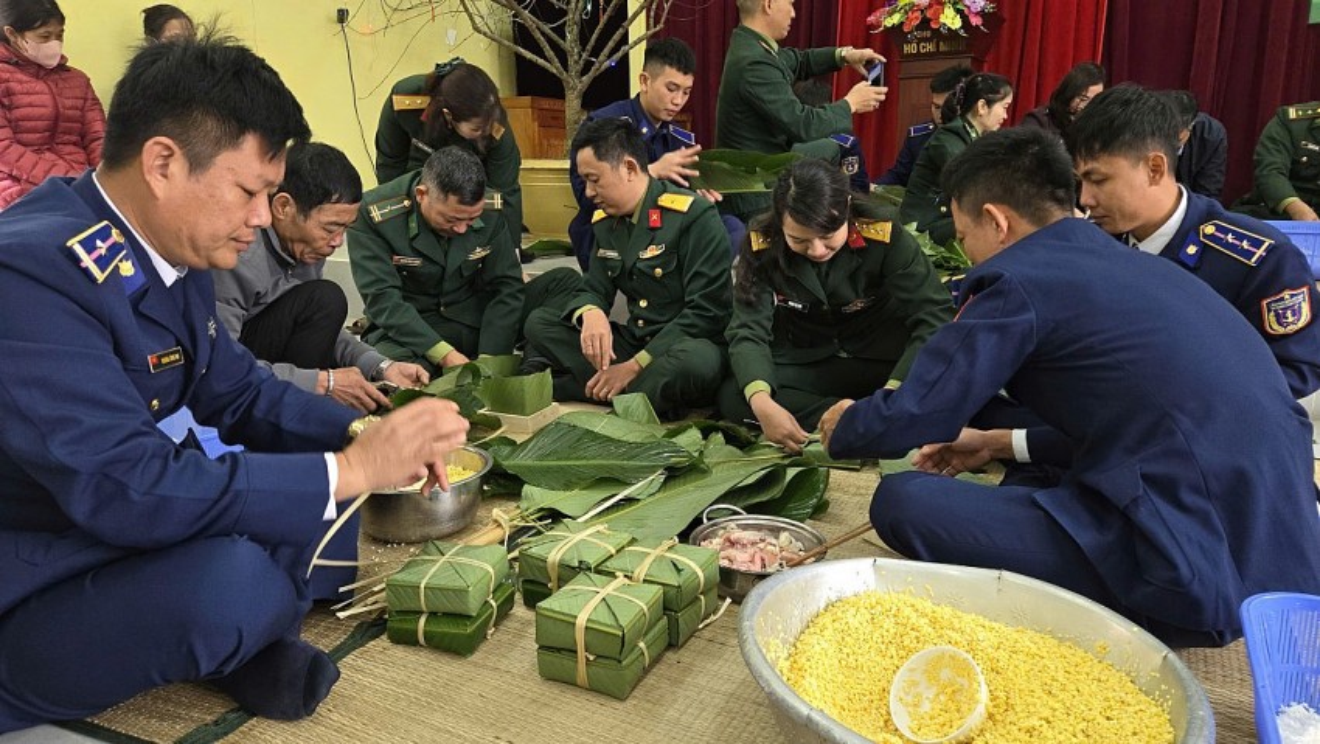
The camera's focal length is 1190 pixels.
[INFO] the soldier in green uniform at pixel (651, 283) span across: 0.53 m.
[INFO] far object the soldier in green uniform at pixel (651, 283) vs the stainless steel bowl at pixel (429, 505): The soldier in green uniform.
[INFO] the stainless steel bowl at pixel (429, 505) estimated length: 0.24 m.
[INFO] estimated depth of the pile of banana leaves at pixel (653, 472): 2.23 m.
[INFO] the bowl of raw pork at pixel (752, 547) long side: 0.22 m.
